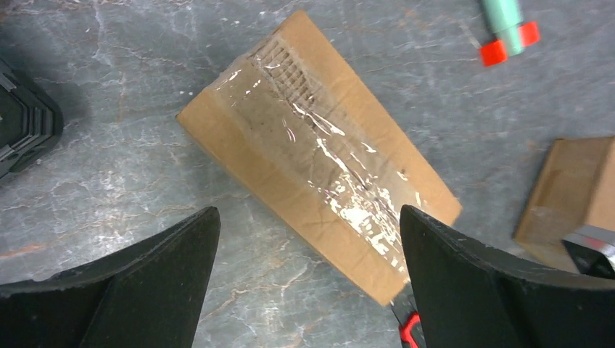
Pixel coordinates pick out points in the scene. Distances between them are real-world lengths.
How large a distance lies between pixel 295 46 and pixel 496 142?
343 mm

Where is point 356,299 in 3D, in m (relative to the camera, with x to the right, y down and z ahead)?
(0.048, 0.136, 0.342)

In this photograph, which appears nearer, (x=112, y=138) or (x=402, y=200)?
(x=402, y=200)

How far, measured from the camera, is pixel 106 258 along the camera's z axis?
8.9 cm

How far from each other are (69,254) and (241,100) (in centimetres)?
19.5

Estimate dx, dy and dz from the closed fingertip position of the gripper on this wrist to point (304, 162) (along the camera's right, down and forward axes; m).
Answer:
(-0.003, -0.026, 0.036)

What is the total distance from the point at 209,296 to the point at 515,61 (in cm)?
47.1

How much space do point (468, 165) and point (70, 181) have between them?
1.362ft

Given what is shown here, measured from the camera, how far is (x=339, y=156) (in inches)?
7.56

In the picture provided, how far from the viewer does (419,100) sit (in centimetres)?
36.1

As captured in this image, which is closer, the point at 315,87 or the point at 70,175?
the point at 315,87

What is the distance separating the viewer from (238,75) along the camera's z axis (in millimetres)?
171

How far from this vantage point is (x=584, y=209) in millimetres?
376

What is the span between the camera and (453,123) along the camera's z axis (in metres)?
0.382

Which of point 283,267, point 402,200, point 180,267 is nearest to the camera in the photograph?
point 180,267

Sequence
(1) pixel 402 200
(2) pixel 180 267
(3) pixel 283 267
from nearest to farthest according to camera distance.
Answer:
(2) pixel 180 267
(1) pixel 402 200
(3) pixel 283 267

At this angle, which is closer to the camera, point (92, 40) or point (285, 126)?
point (285, 126)

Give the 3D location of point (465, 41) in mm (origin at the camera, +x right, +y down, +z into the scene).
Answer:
(189, -165, 384)

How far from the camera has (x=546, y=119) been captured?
44.9 cm

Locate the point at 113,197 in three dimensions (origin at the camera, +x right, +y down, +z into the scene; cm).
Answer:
(-16.1, 1.8, 25.2)

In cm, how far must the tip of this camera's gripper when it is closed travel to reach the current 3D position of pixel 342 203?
4.9

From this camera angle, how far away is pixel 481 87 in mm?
397

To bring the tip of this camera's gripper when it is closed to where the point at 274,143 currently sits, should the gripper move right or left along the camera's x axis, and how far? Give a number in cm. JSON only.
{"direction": "left", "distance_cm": 2.0}

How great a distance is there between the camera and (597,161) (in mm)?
390

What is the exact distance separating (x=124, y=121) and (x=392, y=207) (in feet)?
0.721

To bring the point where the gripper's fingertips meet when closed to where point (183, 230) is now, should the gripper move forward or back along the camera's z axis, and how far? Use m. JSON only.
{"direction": "back", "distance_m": 0.039}
